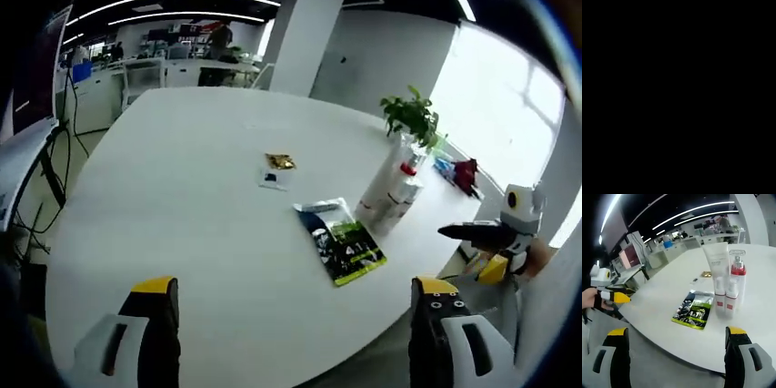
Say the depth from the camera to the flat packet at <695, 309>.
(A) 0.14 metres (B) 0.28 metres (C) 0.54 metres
B
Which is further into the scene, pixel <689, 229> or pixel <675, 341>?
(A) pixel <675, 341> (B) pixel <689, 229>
B
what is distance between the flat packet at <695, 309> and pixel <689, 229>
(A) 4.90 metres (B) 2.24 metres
A
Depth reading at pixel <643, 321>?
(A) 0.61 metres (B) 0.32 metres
B
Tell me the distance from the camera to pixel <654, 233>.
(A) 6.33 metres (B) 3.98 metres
B
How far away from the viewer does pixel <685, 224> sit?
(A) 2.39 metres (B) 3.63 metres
B
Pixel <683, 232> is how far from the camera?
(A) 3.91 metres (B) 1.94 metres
A
